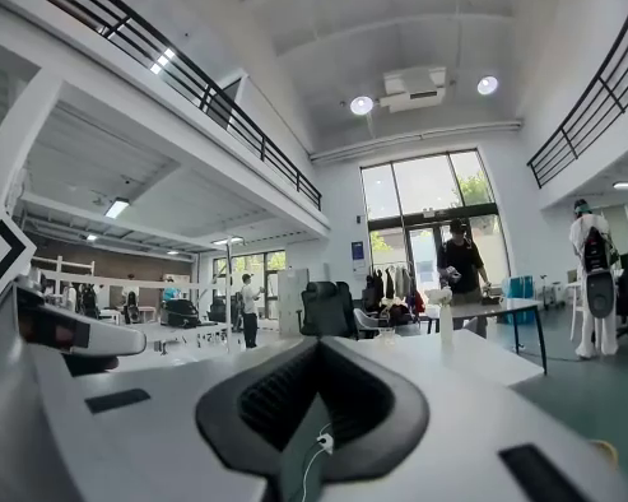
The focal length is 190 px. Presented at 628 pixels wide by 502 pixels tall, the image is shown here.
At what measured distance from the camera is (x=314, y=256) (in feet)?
17.11

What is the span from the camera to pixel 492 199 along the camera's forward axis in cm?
373.1

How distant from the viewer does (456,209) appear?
4100 mm

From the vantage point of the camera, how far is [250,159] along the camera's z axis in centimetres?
225.5

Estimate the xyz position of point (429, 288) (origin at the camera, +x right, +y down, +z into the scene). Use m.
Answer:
(2.799, 0.924, 4.189)

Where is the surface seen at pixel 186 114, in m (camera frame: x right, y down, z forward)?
(-1.222, -1.295, 1.396)

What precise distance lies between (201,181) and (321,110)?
3929 millimetres

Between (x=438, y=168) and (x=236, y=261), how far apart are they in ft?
23.23

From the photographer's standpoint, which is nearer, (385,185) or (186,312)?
(186,312)

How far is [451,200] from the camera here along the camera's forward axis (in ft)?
13.80

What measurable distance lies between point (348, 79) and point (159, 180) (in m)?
4.45

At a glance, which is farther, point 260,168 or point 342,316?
point 260,168

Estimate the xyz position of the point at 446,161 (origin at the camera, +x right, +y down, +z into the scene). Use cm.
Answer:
(366.6, -247.8, 437.2)

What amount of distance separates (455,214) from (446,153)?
184.5cm

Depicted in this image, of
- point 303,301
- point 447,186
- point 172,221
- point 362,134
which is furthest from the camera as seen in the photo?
point 362,134

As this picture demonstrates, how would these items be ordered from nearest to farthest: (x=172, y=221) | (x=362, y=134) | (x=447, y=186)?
(x=172, y=221), (x=447, y=186), (x=362, y=134)

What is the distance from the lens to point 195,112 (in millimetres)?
1486

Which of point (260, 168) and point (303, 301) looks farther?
point (303, 301)

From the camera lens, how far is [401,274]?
4.09 m

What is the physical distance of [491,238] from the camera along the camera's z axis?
371.1cm

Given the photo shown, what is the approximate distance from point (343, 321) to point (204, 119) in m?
2.55

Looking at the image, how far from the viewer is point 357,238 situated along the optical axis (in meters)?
4.82

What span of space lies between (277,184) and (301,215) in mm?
984
